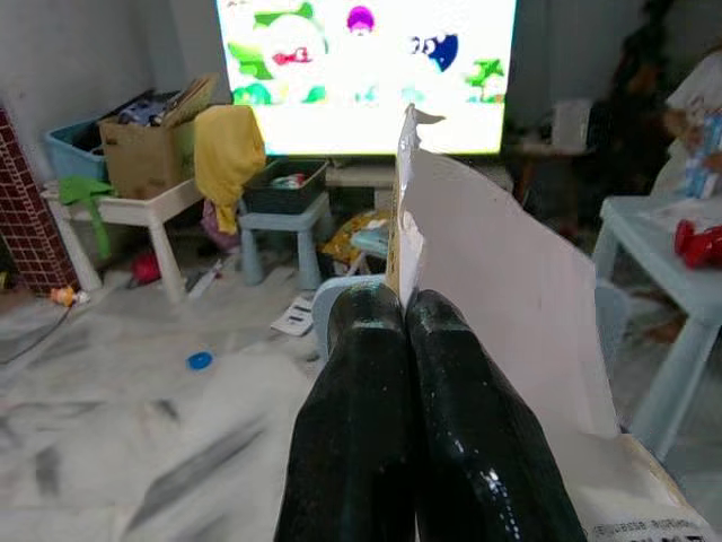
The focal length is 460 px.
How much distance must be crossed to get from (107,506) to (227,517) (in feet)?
0.881

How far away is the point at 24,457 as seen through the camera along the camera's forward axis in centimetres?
109.3

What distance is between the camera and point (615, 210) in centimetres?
110.5

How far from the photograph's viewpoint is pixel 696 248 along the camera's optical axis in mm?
870

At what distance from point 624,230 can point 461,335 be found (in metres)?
1.138

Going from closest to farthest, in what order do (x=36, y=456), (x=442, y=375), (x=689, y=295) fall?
(x=442, y=375)
(x=689, y=295)
(x=36, y=456)

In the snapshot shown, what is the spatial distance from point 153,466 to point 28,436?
37.3 centimetres

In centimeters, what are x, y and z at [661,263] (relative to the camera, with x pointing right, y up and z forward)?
(58.9, 1.5, 90.7)

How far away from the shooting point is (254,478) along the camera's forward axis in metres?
1.011

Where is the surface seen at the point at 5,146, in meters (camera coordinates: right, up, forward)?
(-1.135, 0.393, 1.438)

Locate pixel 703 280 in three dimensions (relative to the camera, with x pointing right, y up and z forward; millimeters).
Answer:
(625, -18, 844)

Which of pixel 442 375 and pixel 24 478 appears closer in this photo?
pixel 442 375

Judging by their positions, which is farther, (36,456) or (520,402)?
(36,456)

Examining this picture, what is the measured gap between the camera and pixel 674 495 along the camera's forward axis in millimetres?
112

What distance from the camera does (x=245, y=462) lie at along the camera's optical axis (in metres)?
1.046

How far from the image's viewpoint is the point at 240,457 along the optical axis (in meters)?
1.059

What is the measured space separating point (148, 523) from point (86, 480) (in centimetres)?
21.0

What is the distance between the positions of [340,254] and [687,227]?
1024mm

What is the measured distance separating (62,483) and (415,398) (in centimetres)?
127.0

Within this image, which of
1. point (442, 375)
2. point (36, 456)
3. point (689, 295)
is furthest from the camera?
point (36, 456)

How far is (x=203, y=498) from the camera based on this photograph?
3.205 feet

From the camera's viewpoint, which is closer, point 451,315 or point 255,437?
point 451,315

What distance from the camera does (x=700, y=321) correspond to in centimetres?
83.1
